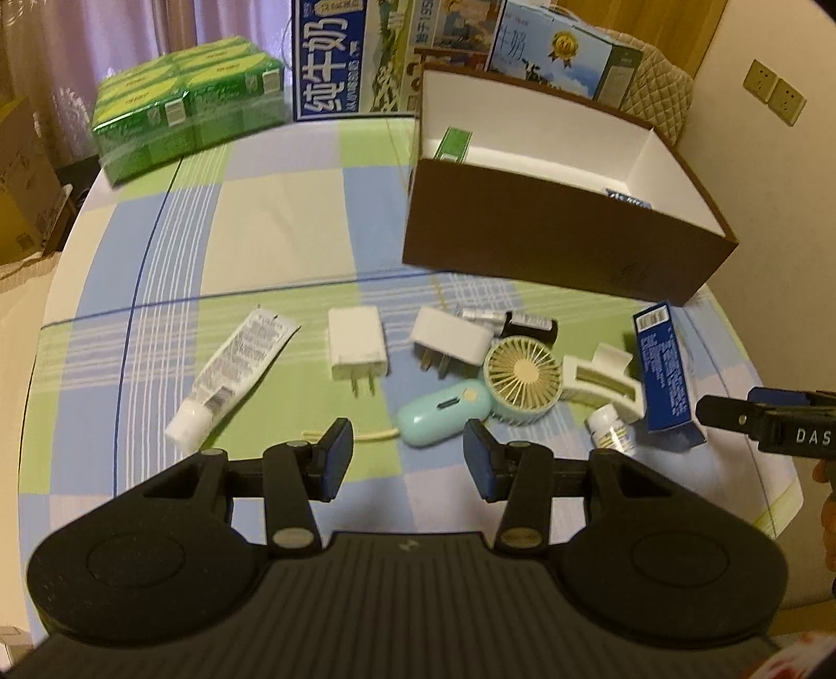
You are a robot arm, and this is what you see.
What gripper opening do I need for the white charger, in m? Round it. Answer: 0.04 meters.
distance from the brown box @ (548, 246) to the tube @ (229, 366), in m? Round it. Answer: 0.29 meters.
Give me the direct distance from the plug adapter @ (453, 339) to the checked tablecloth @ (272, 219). Measure in m. Round it. Answer: 0.24 meters.
Could you check which is nearer to the camera, the brown box or the teal mini fan? Answer: The teal mini fan.
Q: distance between the white charger @ (357, 341) and the green wrapped pack @ (194, 109), in m? Round it. Answer: 0.38 meters.
Which is at less depth: the checked tablecloth or the tube? Answer: The tube.
